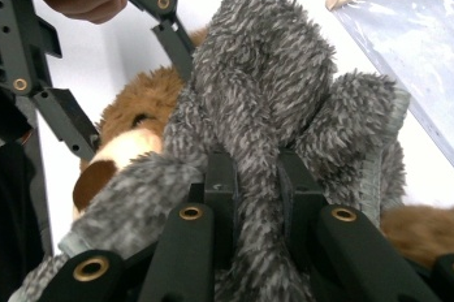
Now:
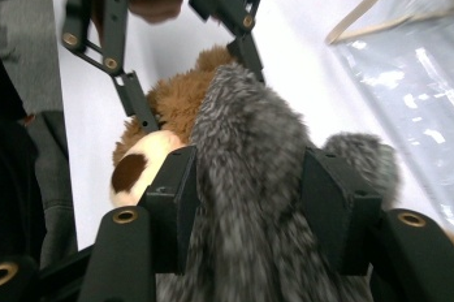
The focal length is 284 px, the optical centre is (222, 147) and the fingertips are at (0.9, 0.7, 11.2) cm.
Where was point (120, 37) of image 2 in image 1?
[22, 51]
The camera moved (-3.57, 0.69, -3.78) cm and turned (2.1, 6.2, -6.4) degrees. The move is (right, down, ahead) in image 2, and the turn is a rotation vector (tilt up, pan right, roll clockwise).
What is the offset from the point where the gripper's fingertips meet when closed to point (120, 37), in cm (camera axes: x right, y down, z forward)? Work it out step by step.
In image 1: (22, 51)
Lens distortion: small
With the camera's turn undone = (22, 51) rotated by (-2.1, -6.2, 6.4) degrees = (-12, 30)
Parallax in x = -12 − 120 = -132 px
Pixels from centre = -12 − 222 = -234 px
Depth = (focal length × move right − pixels from centre × move ahead) / parallax = (284 × (-3.57) − (-234) × (-3.78)) / (-132) = (-1013.88 − 884.52) / (-132) = -1898.4 / (-132) = 14.4 cm
Right of the camera = (x − centre x) × depth / focal length = (120 − 222) × 14.4 / 284 = -5.2 cm
Down from the camera = (y − centre y) × depth / focal length = (37 − 147) × 14.4 / 284 = -5.6 cm
Offset = (right, down, depth) − fingertips = (-5.2, -5.6, 14.4) − (0.9, 0.7, 11.2) = (-6.1, -6.3, 3.2) cm
Between the fingers? no
